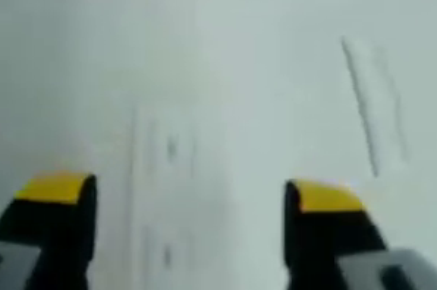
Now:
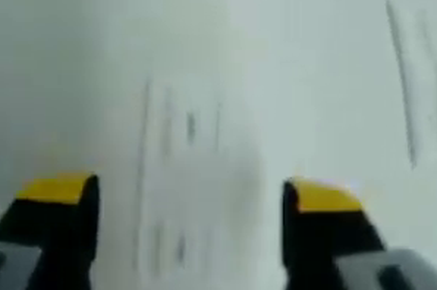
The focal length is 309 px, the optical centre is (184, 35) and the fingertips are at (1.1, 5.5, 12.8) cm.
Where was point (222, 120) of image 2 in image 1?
[199, 143]
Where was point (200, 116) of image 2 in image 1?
[179, 140]
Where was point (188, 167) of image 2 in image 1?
[171, 184]
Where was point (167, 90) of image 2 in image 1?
[150, 118]
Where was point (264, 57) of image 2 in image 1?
[232, 90]
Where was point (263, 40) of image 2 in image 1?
[231, 75]
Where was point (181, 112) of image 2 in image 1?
[161, 136]
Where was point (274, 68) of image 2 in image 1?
[242, 98]
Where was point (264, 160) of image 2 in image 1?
[239, 177]
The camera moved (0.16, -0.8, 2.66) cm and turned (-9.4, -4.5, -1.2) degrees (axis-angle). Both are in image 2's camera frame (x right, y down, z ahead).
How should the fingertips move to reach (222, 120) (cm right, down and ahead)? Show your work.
Match in image 1: (199, 143)
Lens distortion: small
With the camera's turn undone = (199, 143) rotated by (9.4, 4.5, 1.2) degrees = (221, 90)
Parallax in y = 90 - 120 = -30 px
Pixels from centre = 90 - 35 = 55 px
Depth = (focal length * move down - pixels from centre * move ahead) / parallax = (309 * (-0.8) - 55 * 2.66) / (-30) = (-247.2 - 146.3) / (-30) = -393.5 / (-30) = 13.1 cm
Right of the camera ≈ 1.7 cm
Down from the camera ≈ 3.8 cm
From the fingertips = (right, down, depth) - fingertips = (1.7, 3.8, 13.1) - (1.1, 5.5, 12.8) = (0.6, -1.7, 0.3) cm
If I closed now, would that point be between the fingertips? maybe
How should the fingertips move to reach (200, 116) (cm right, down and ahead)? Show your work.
Match in image 1: (179, 140)
Lens distortion: too large to triangulate
Estimated depth ≈ 13.8 cm
Right of the camera = (x - centre x) * depth / focal length = (200 - 184) * 13.8 / 309 = 0.7 cm
Down from the camera = (y - centre y) * depth / focal length = (116 - 35) * 13.8 / 309 = 3.6 cm
From the fingertips = (right, down, depth) - fingertips = (0.7, 3.6, 13.8) - (1.1, 5.5, 12.8) = (-0.4, -1.9, 1.0) cm
If I closed now, would that point be between the fingertips? no
